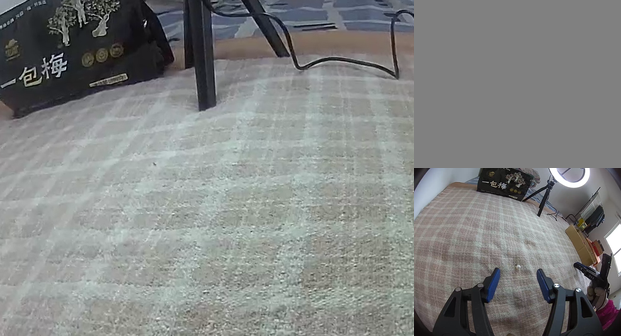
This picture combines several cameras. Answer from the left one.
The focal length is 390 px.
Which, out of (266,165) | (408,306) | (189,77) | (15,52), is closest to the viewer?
(408,306)

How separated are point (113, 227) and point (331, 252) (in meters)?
0.120

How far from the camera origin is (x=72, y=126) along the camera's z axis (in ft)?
1.256

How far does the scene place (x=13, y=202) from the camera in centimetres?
28.2

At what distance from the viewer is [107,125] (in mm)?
352

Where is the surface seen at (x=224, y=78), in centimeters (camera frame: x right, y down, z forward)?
(1.5, -9.0, 37.9)

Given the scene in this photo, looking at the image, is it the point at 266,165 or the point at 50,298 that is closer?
the point at 50,298

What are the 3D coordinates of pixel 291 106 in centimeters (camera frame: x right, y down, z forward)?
(6.2, -4.9, 29.2)

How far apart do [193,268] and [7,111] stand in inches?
19.99

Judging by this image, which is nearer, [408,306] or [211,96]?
[408,306]

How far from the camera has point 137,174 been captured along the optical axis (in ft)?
0.844

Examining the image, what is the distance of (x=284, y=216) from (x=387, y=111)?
13.9 cm

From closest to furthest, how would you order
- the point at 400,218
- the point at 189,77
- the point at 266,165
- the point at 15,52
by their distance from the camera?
the point at 400,218
the point at 266,165
the point at 189,77
the point at 15,52

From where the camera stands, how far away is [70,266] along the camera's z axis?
196mm

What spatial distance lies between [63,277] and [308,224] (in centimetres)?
12.8

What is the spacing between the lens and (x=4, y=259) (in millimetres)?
221

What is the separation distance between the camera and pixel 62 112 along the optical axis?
43.7cm

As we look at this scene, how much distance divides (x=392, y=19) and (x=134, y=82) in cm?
43.3

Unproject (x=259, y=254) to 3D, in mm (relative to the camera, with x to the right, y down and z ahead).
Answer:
(23, 38, 168)

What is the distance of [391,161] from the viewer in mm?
207

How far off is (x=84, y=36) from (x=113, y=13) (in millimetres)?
44

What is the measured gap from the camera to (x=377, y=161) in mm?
209

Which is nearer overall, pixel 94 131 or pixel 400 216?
pixel 400 216
